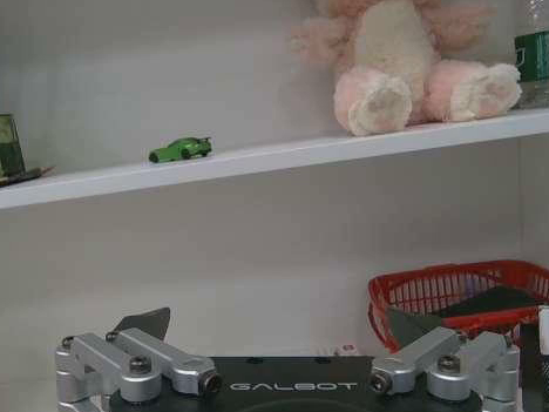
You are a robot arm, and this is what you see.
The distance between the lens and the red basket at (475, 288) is 28.8 in.
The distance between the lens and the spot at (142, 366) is 5.3 in.
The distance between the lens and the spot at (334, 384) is 5.6 in.
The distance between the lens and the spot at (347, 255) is 28.8 in.
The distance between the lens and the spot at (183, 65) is 26.6 in.
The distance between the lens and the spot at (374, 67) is 21.7 in.
